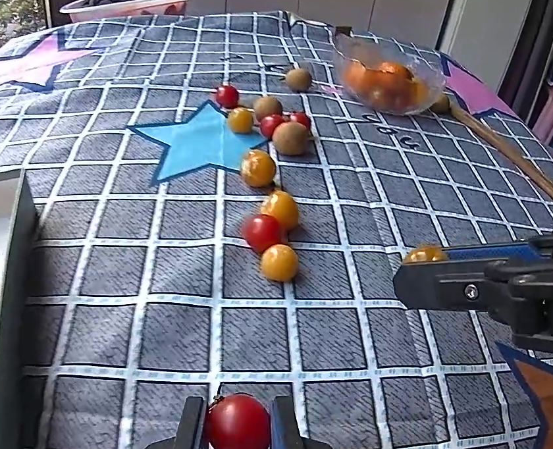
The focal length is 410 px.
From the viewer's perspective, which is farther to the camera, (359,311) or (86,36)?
(86,36)

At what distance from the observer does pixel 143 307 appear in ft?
0.641

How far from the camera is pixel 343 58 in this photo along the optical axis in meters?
0.384

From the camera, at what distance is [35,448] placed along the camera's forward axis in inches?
5.28

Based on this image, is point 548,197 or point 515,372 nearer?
point 515,372

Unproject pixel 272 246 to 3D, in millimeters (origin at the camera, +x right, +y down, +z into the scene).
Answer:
(-2, 12, 225)

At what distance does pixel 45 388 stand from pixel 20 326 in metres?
0.038

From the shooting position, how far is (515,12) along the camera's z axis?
121.7cm

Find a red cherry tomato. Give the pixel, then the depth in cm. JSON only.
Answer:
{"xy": [237, 426], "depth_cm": 10.3}

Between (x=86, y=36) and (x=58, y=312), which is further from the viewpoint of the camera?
(x=86, y=36)

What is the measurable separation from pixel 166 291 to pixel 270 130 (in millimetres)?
171

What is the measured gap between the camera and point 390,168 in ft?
1.076

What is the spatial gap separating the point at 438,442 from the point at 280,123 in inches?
9.98

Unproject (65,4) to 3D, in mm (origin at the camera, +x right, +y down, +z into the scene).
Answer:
(-652, -767, 1071)

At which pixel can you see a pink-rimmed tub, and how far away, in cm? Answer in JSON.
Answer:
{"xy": [130, 3], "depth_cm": 88.8}

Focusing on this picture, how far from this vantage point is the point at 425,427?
17.0 cm

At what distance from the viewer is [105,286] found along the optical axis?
205mm

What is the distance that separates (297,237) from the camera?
0.251 m

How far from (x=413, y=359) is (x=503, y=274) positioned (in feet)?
0.336
